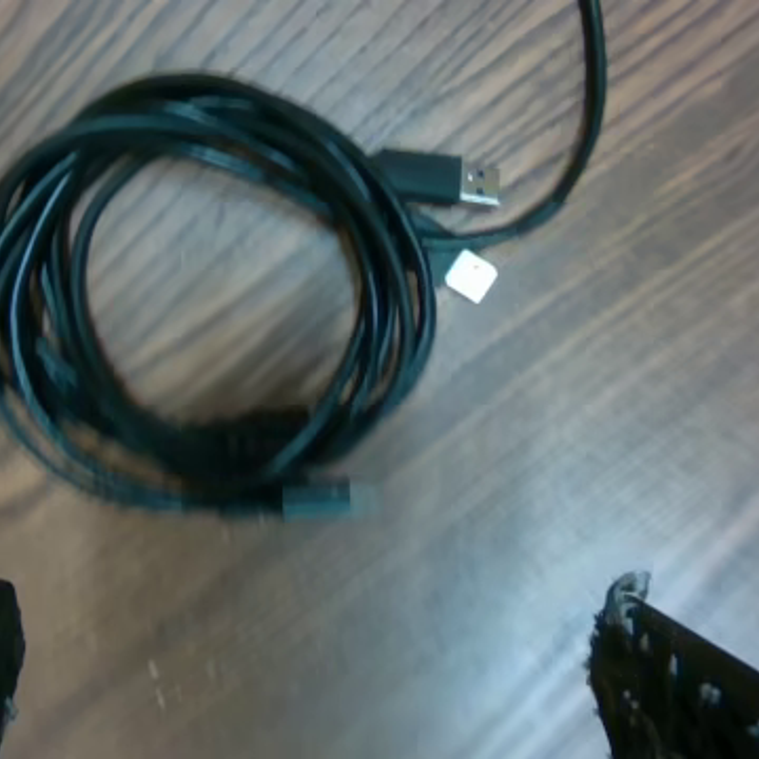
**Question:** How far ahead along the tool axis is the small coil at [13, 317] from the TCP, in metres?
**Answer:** 0.121 metres.

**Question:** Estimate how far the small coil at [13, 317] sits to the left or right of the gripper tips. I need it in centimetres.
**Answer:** 9.1 centimetres left.

